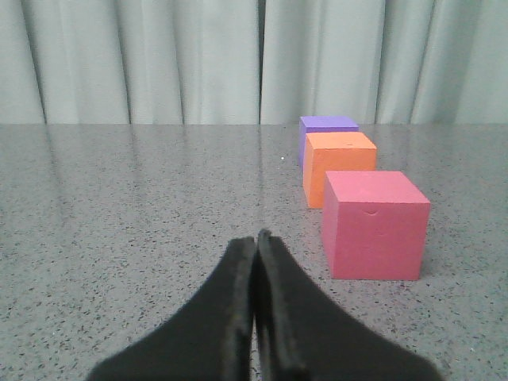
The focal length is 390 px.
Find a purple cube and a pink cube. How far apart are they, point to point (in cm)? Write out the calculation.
Purple cube: at (309, 123), depth ≈ 46.4 cm
Pink cube: at (376, 212), depth ≈ 25.4 cm
Difference across the image ≈ 8.6 cm
Depth difference = 46.4 - 25.4 = 21.0 cm
Distance = √(difference across the image² + depth difference²) = √(8.6² + 21.0²) = 22.7 cm
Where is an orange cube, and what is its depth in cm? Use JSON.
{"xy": [330, 151], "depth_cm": 36.0}
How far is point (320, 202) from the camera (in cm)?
37.9
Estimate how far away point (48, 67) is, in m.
0.690
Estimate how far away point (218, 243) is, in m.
0.320
